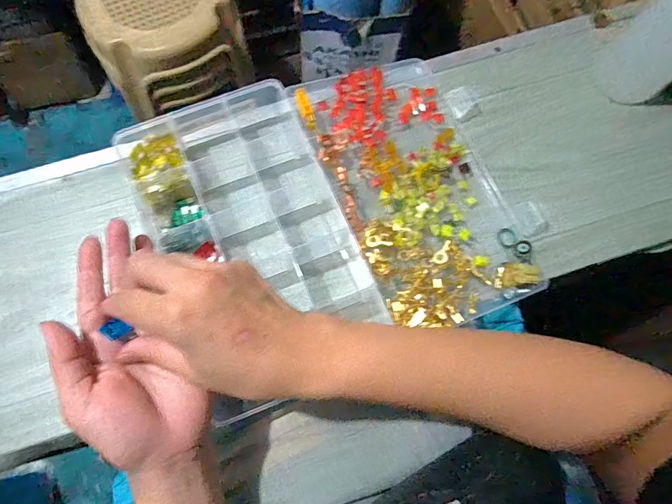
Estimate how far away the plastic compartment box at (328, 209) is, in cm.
37.8
